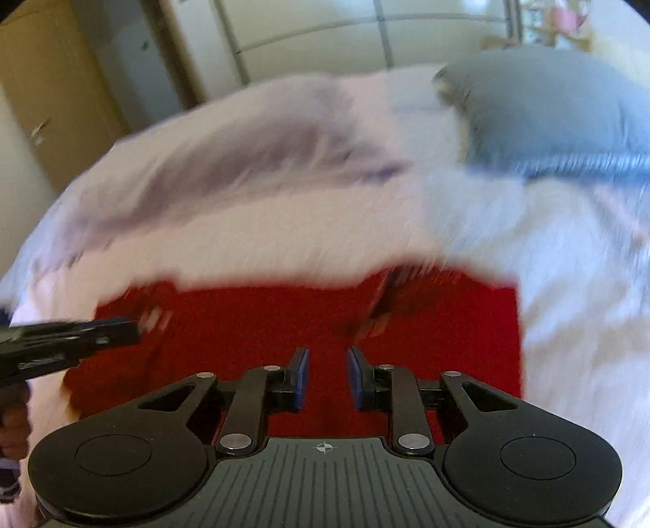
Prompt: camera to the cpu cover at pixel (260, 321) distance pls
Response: I don't see the cpu cover anywhere in the frame.

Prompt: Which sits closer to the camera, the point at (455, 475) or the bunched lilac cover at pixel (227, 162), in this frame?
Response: the point at (455, 475)

